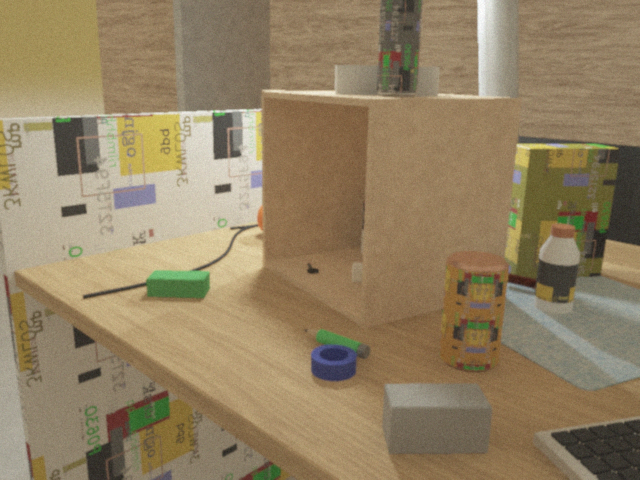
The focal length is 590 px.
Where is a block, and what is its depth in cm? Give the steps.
Pixel: (178, 284)
Edge pixels: (146, 284), (209, 284)
Size in pixels = 209 - 146 = 63 px
Real size: about 8.9 cm
Distance = focal length * real size / size in pixels = 590 * 8.9 / 63 = 83.3 cm
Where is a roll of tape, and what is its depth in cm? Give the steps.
Pixel: (333, 368)
Edge pixels: (311, 363), (356, 363)
Size in pixels = 356 - 311 = 45 px
Real size: about 4.8 cm
Distance = focal length * real size / size in pixels = 590 * 4.8 / 45 = 62.9 cm
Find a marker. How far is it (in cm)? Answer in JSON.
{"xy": [339, 340], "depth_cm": 68.9}
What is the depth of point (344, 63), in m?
4.399
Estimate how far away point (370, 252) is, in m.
0.730
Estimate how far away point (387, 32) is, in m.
0.736
